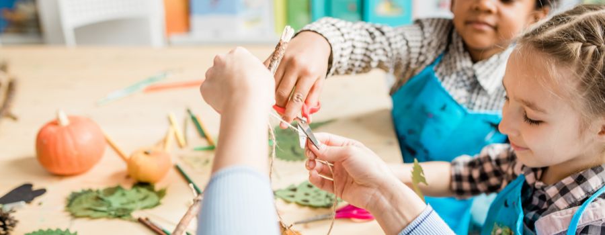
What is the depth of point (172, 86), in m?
1.32
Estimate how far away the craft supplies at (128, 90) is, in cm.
130.1
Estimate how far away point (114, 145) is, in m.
1.02
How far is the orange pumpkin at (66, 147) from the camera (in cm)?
91.9
